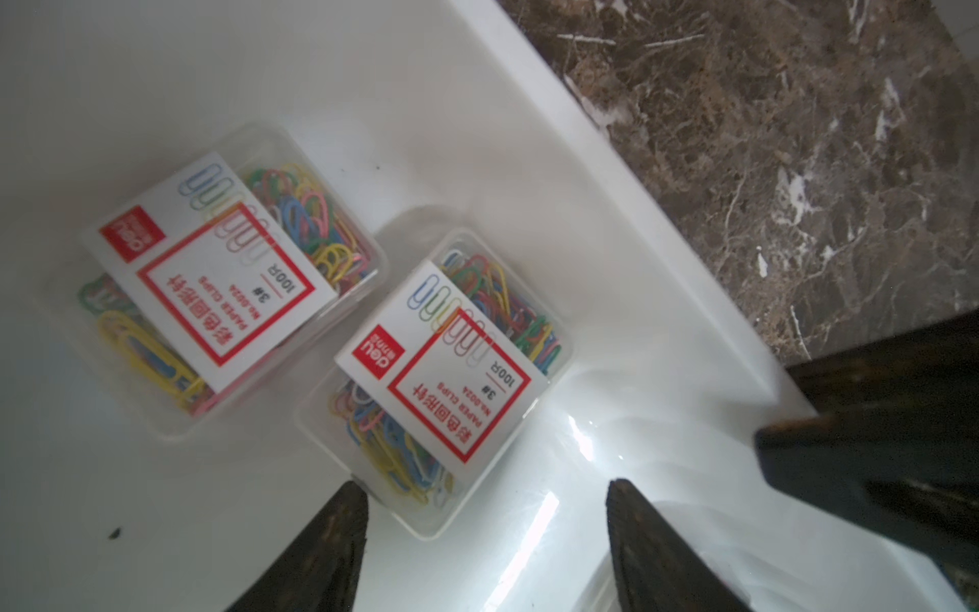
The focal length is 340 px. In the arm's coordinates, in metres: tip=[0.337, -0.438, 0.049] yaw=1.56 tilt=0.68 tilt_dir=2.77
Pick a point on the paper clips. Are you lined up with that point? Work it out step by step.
Paper clips: pixel (448, 381)
Where the gripper would land if lowered straight down: (466, 472)
Error right in the image ≈ -0.010 m
Error up in the image ≈ 0.030 m
Image right, in the arm's axes = (cos(yaw), sin(yaw)) = (cos(1.56), sin(1.56)) = (0.011, 1.000)
Image up, in the arm's axes = (-sin(yaw), cos(yaw)) = (-1.000, 0.011)
Move = error right * image right + error up * image up = -0.010 * (0.011, 1.000) + 0.030 * (-1.000, 0.011) = (-0.030, -0.010) m
New position = tip + move = (0.337, -0.438) + (-0.030, -0.010) = (0.307, -0.448) m
Distance to move = sqrt((-0.030)^2 + (-0.010)^2) = 0.032 m
Lined up (within 0.02 m)? 0.032 >= 0.02, so no
